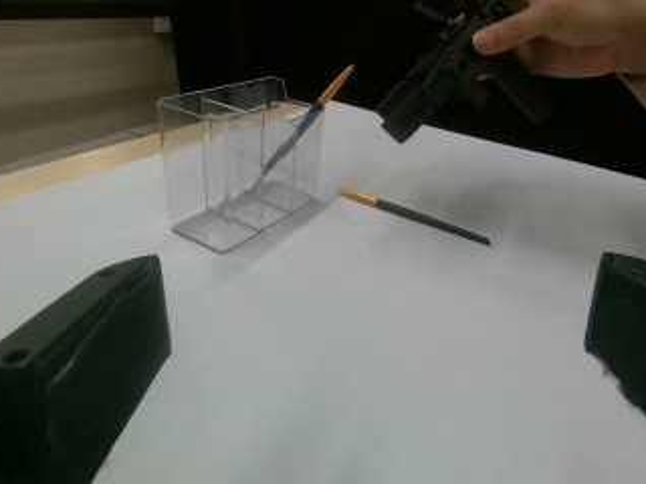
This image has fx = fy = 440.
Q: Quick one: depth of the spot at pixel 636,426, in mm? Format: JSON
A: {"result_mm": 223}
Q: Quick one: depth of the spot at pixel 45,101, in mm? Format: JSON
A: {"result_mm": 1406}
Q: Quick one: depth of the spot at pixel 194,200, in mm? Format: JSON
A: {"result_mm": 312}
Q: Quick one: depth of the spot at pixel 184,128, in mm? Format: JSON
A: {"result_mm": 285}
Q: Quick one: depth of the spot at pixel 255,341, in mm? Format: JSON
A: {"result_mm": 250}
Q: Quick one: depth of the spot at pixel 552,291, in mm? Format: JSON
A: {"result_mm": 318}
